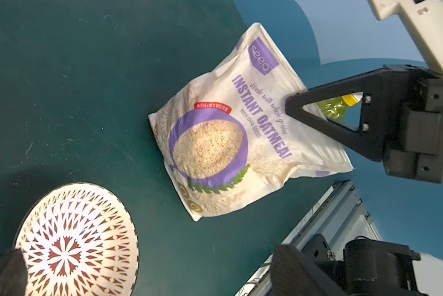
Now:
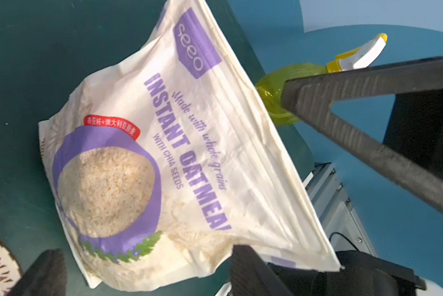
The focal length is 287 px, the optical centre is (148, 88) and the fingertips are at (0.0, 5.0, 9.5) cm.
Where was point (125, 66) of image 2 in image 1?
[219, 71]
